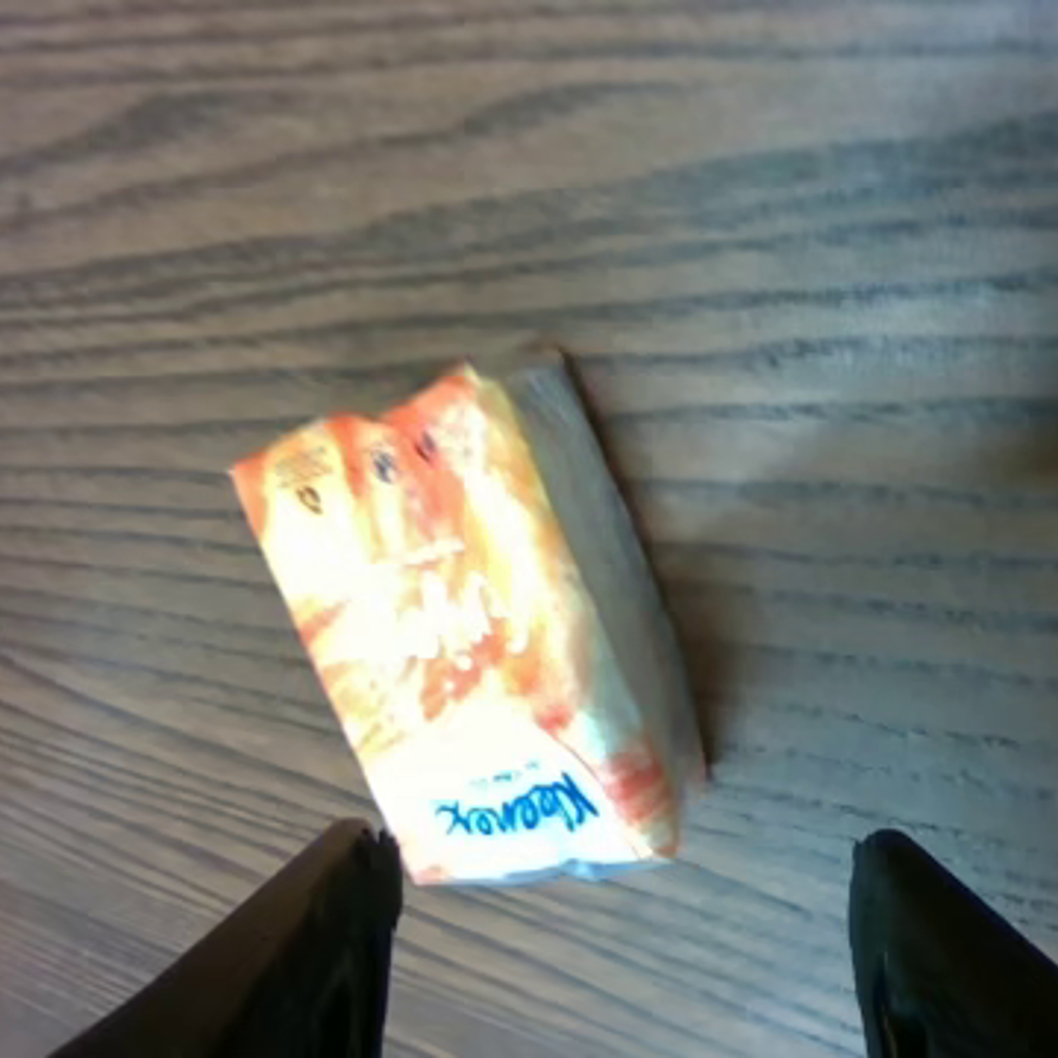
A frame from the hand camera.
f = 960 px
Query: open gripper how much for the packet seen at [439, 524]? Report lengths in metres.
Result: 0.052 metres
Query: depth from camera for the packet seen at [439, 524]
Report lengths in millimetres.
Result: 130 millimetres
